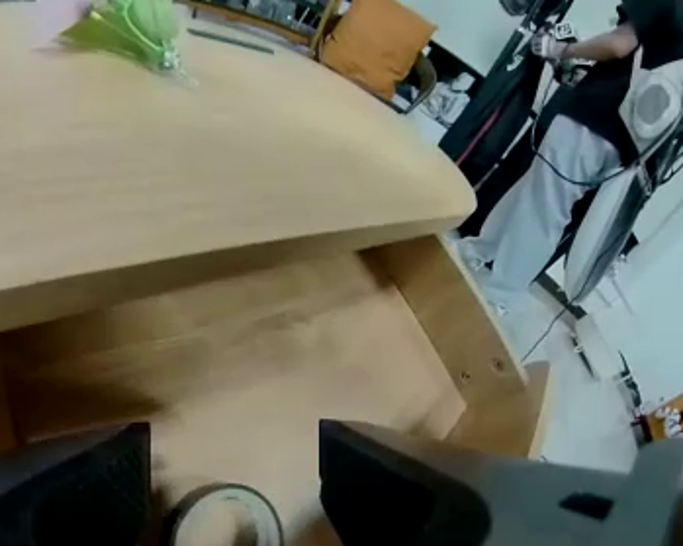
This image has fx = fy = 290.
From where the picture was taken, pixel [200, 28] is about 29.5 centimetres away.
From where the picture was taken, pixel [69, 77] is about 8.3 centimetres away.
From where the picture was taken, pixel [421, 114] is about 158.9 centimetres away.
From where the picture was taken, pixel [200, 57] is about 18.2 centimetres away.
From where the picture was taken, pixel [443, 42] is about 141.2 centimetres away.
From where the picture was taken, pixel [482, 206] is about 165.9 centimetres away.
Pixel [89, 75] appears at a camera distance of 9.2 centimetres.
